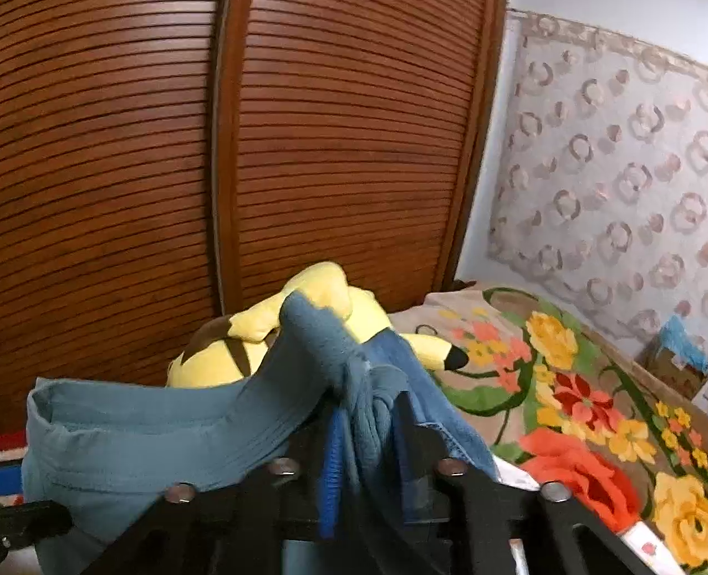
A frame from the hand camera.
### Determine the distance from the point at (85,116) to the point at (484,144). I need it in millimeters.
1087mm.

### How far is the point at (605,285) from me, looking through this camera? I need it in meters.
1.547m.

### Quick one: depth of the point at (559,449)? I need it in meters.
0.554m.

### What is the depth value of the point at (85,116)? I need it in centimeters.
38.6cm.

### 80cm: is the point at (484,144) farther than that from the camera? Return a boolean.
True

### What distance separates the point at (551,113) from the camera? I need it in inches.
61.3in.

